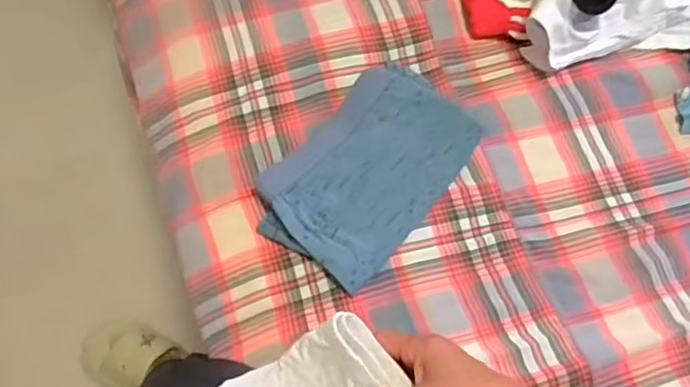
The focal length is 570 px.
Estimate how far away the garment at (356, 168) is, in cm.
56.6
